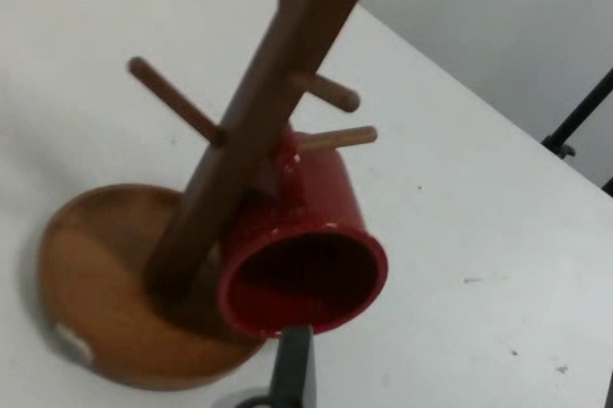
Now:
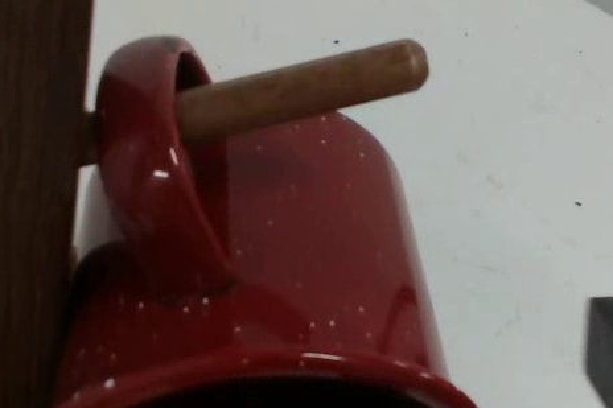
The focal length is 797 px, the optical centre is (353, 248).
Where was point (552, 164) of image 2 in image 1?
[406, 166]
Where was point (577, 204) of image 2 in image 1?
[419, 187]
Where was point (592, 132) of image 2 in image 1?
[429, 149]
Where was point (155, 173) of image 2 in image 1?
[290, 163]
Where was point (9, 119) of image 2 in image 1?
[253, 145]
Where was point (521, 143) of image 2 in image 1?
[389, 152]
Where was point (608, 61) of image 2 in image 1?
[441, 104]
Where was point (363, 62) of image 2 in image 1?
[358, 135]
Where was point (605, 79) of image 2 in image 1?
[439, 116]
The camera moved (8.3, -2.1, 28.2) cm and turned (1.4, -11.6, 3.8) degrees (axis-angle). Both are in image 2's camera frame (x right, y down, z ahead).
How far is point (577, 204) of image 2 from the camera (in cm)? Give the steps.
Match in image 1: (419, 187)
Lens distortion: small
Corrected for the turn = (419, 187) rotated by (-1.4, 11.6, -3.8) degrees = (582, 195)
Shift in y = 195 - 204 = -9 px, too small to triangulate
Depth ≈ 40.3 cm
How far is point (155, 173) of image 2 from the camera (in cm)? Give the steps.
Match in image 1: (290, 163)
Lens distortion: small
Corrected for the turn = (290, 163) rotated by (-1.4, 11.6, -3.8) degrees = (447, 181)
Shift in x = 447 - 155 = 292 px
Pixels from centre = 447 - 353 = 94 px
Depth = (focal length × move right - pixels from centre × move ahead) / shift = (797 × 8.3 - 94 × 28.2) / 292 = (6615.1 - 2650.8) / 292 = 3964.3 / 292 = 13.6 cm
